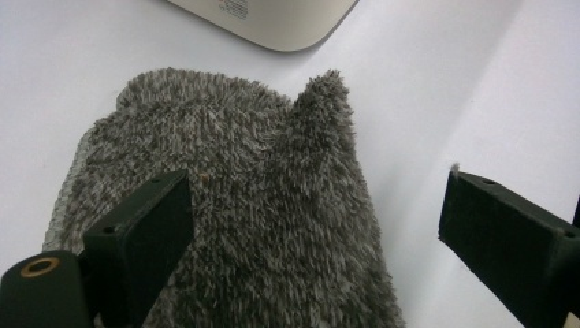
### Estimate the camera's range to pixel <268, 202>. [centimetres]
11.9

### From this vantage point, how far off is the grey mitten at <226, 205>? [centimetres]
11.9

### Could you check which is nearer to the camera, pixel <435, 243> or pixel <153, 220>?
pixel <153, 220>

### i need the depth for pixel <264, 74>
[centimetres]
18.6

